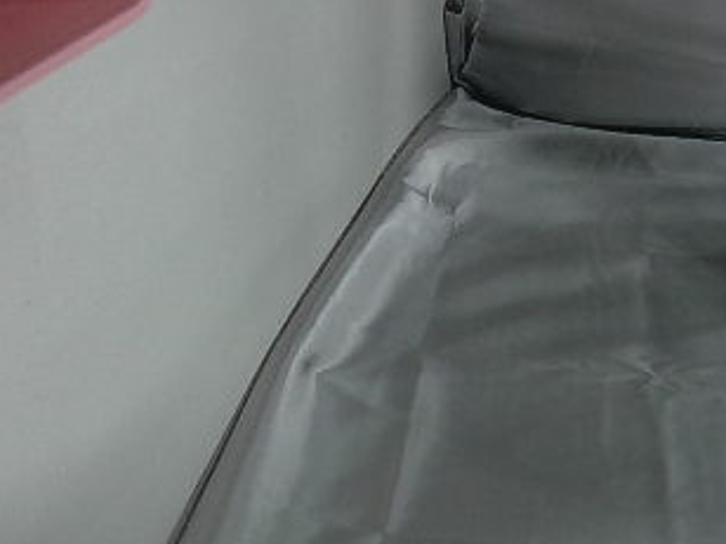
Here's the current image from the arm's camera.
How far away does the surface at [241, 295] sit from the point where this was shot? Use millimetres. 728 mm
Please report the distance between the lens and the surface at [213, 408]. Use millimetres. 703 mm
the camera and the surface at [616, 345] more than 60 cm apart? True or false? true
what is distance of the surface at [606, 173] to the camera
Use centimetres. 119.3 cm
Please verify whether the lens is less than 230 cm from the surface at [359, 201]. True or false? true
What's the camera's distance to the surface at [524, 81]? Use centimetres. 137.9 cm
